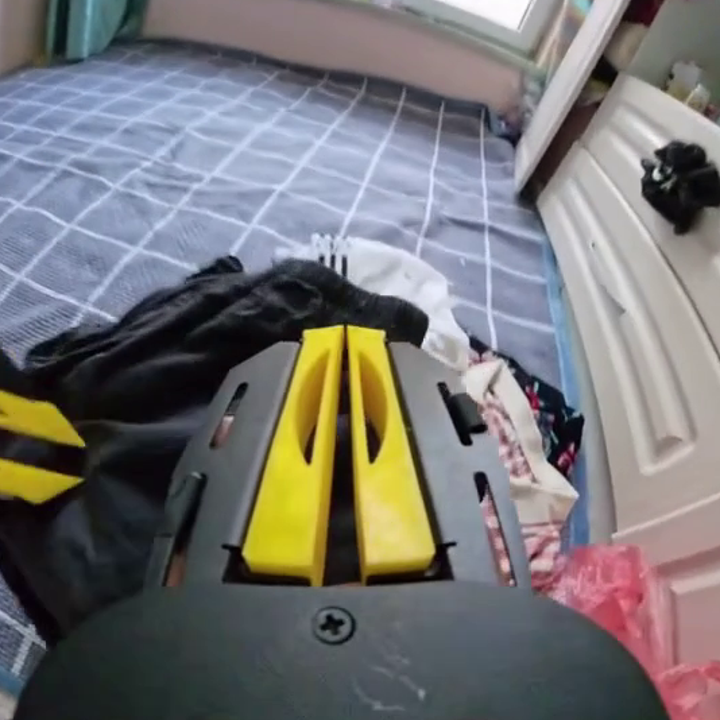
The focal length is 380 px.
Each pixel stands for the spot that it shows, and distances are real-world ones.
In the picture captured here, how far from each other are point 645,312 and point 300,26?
1.62 meters

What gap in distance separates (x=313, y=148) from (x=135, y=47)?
1.26 meters

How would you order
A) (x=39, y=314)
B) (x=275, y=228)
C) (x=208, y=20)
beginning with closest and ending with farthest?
(x=39, y=314)
(x=275, y=228)
(x=208, y=20)

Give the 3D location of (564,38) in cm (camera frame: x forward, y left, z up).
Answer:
(97.7, -77.2, 119.4)

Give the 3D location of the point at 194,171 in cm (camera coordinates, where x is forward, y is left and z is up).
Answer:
(79.3, 40.0, 44.7)

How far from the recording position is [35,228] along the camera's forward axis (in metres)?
0.57

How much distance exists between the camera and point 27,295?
50.4 centimetres

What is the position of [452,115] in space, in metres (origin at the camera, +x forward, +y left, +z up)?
(1.356, -0.387, 1.018)

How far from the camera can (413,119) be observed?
130.3 centimetres

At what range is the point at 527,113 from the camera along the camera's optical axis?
3.999ft

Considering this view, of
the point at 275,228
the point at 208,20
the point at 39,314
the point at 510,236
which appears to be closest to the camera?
the point at 39,314

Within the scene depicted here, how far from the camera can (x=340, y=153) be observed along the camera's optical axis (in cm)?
100.0

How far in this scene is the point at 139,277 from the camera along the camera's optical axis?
59.0 centimetres

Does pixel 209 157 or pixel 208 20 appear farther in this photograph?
pixel 208 20

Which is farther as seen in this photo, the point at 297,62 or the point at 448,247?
the point at 297,62

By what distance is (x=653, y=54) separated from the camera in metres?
0.60

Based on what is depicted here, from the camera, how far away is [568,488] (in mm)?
427

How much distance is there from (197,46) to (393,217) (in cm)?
140.4

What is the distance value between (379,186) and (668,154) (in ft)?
2.25

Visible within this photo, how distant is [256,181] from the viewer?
82.2 centimetres

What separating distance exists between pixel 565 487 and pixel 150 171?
1.03 m

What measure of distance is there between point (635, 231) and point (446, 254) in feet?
1.33

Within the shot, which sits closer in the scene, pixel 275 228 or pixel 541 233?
pixel 275 228
